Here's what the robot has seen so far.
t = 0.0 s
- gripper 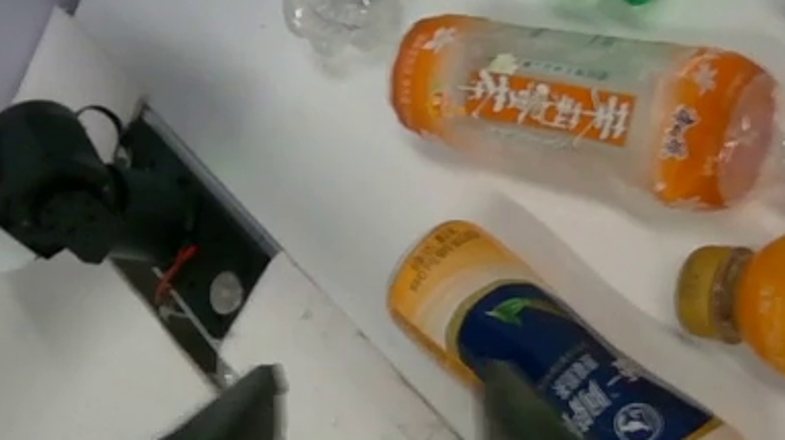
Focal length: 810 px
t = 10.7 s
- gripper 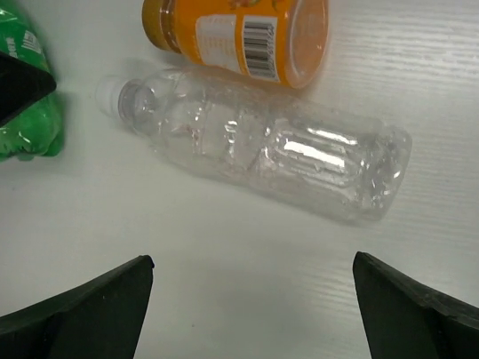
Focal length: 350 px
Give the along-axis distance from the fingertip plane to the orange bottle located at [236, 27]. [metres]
0.123 m.
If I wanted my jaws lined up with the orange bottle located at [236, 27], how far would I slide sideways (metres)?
0.010 m to the left.
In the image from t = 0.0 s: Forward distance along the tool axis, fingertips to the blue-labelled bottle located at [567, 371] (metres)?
0.103 m.
